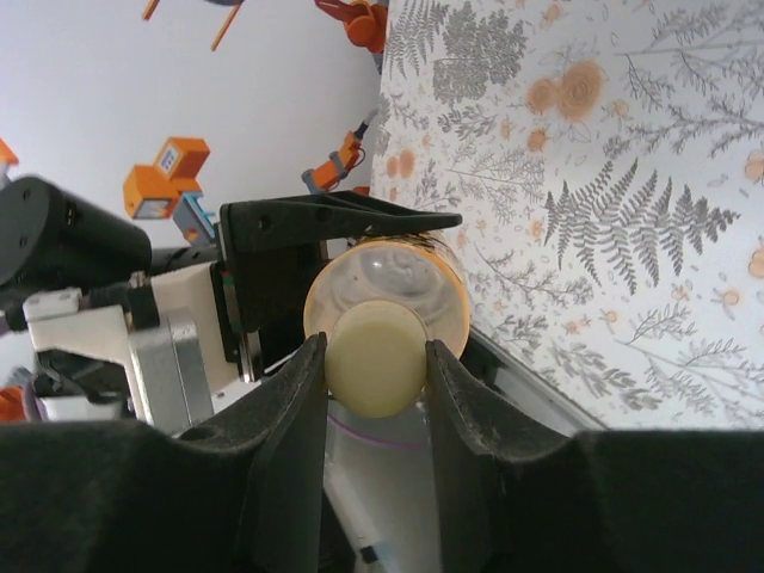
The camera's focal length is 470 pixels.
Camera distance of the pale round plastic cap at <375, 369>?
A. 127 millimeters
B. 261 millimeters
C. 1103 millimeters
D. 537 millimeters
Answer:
A.
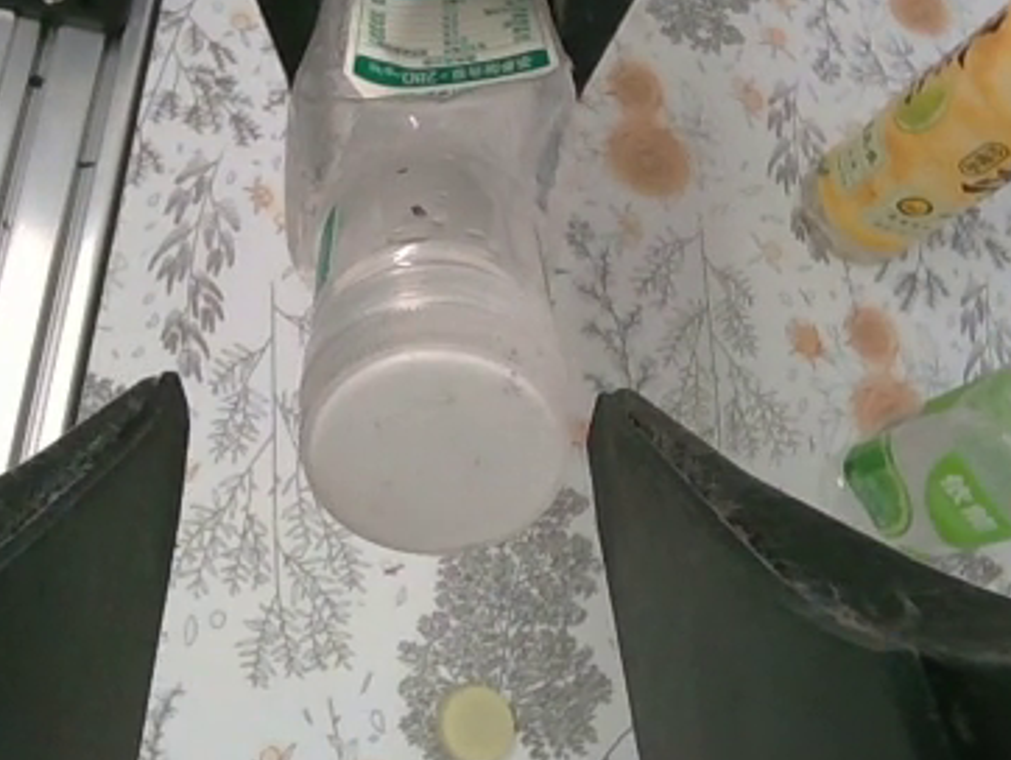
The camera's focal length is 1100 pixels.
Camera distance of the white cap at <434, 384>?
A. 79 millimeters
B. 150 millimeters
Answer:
B.
